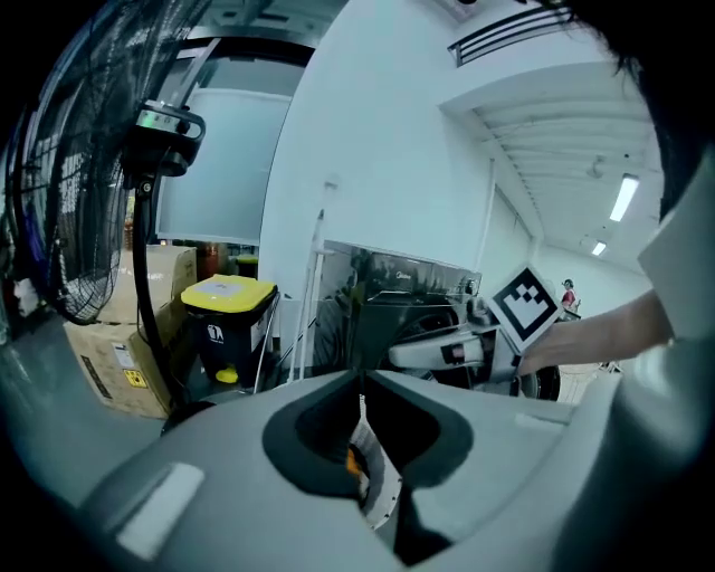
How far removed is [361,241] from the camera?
1158 mm

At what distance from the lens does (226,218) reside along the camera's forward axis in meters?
0.997

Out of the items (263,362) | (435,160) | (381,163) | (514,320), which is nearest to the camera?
(514,320)

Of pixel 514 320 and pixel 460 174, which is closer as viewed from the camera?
pixel 514 320

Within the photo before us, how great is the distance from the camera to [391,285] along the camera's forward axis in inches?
17.15

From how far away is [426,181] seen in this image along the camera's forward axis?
1231mm

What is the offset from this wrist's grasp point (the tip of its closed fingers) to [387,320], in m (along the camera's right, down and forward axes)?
(0.070, 0.033, 0.353)

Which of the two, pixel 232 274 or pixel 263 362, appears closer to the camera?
pixel 263 362

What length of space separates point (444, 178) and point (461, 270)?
129.8 cm

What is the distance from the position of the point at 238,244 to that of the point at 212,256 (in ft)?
1.253

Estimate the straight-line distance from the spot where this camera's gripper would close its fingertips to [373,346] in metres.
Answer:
0.387

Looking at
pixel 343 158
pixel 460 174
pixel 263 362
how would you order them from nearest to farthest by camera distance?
1. pixel 263 362
2. pixel 343 158
3. pixel 460 174

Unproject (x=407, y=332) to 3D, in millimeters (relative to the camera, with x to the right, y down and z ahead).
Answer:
(152, 136, 513)

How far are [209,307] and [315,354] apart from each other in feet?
1.966

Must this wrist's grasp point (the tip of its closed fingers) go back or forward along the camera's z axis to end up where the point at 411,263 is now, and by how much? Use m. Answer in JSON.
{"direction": "forward", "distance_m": 0.329}

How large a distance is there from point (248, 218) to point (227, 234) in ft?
0.661

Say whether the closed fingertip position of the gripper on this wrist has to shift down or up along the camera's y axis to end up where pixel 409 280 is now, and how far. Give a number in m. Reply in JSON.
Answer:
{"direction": "up", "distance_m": 0.077}

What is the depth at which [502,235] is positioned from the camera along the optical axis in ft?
7.945

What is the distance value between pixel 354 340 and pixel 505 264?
3.890 m

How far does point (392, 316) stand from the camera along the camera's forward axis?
1.530 ft

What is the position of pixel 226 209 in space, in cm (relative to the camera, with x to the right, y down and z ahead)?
(-97.5, -58.8, 97.6)

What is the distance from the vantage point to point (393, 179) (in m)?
1.107

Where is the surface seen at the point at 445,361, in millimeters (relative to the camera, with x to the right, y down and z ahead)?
(90, 76, 158)

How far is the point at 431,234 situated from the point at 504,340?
150.9 centimetres

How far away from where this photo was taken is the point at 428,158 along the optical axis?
1165 millimetres

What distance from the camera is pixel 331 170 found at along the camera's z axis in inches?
36.01

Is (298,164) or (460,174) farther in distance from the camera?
(460,174)
